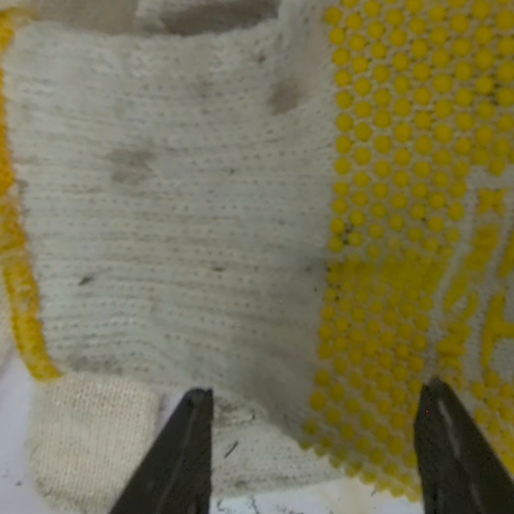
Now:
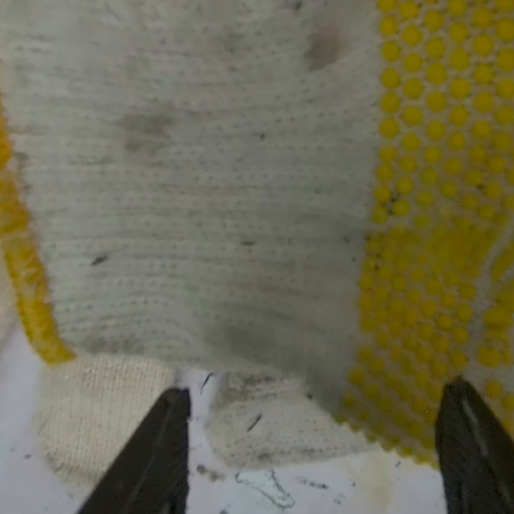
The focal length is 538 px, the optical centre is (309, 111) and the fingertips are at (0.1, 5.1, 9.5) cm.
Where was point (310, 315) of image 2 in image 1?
[273, 340]
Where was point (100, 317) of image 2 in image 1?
[84, 336]
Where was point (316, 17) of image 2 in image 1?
[277, 69]
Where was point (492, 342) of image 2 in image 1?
[445, 369]
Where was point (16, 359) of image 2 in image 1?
[11, 386]
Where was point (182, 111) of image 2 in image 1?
[162, 147]
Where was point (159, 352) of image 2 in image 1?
[138, 374]
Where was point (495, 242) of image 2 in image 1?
[443, 274]
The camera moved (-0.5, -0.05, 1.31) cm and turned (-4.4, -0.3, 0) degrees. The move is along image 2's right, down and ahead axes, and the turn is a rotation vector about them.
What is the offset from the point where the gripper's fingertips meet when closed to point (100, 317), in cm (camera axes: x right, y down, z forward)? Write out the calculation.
Same point in image 1: (84, 336)
Lens distortion: small, but non-square pixels can throw off triangulation
Depth by eye ≈ 9.7 cm
Right of the camera ≈ -3.8 cm
Down from the camera ≈ 3.5 cm
From the fingertips = (right, down, depth) − fingertips = (-3.8, 3.5, 9.7) − (0.1, 5.1, 9.5) = (-3.9, -1.6, 0.2) cm
If I closed now, would that point be between the fingertips? maybe
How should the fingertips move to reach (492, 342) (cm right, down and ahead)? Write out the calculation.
Same point in image 1: (445, 369)
Lens distortion: small
Without the rotation = (445, 369) rotated by (4.4, 0.3, 0) degrees = (443, 320)
Parallax in x = 443 − 492 = -49 px
Pixels from centre = 443 − 309 = 134 px
Depth = (focal length × move right − pixels from centre × move ahead) ÷ parallax = (538 × (-0.5) − 134 × 1.31) ÷ (-49) = (-269 − 175.54) ÷ (-49) = -444.54 ÷ (-49) = 9.1 cm
Right of the camera ≈ 3.1 cm
Down from the camera ≈ 3.6 cm
From the fingertips = (right, down, depth) − fingertips = (3.1, 3.6, 9.1) − (0.1, 5.1, 9.5) = (3.0, -1.5, -0.4) cm
If I closed now, would that point be between the fingertips? maybe
